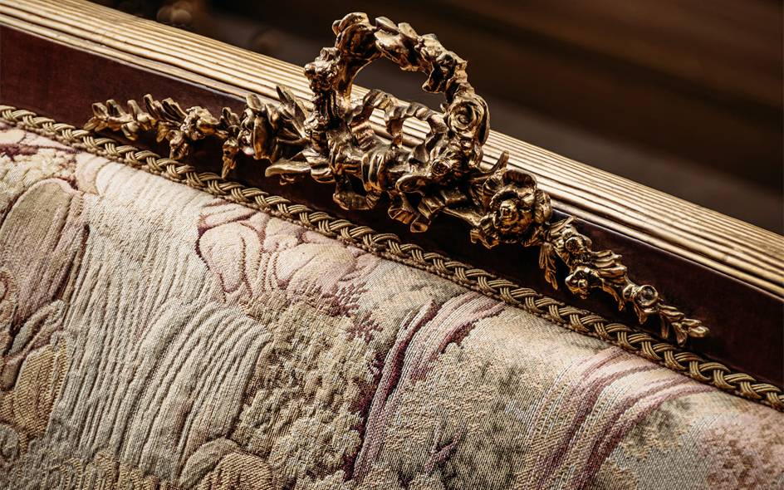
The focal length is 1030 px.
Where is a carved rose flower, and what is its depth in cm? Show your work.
Position in the image: (512, 209)
Endpoints: (492, 246), (530, 175)
Size in the image = √((530 − 492)² + (246 − 175)²) = 81 px
Actual size ≈ 2.8 cm
Depth = focal length × actual size ÷ size in the image = 1030 × 2.8 ÷ 81 = 35.6 cm
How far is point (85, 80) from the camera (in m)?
0.465
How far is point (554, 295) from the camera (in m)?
0.380
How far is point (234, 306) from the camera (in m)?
0.402
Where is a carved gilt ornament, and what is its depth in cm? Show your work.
Position in the image: (394, 163)
Endpoints: (100, 103), (703, 327)
Size in the image = √((703 − 100)² + (327 − 103)²) = 643 px
Actual size ≈ 23.6 cm
Depth = focal length × actual size ÷ size in the image = 1030 × 23.6 ÷ 643 = 37.8 cm
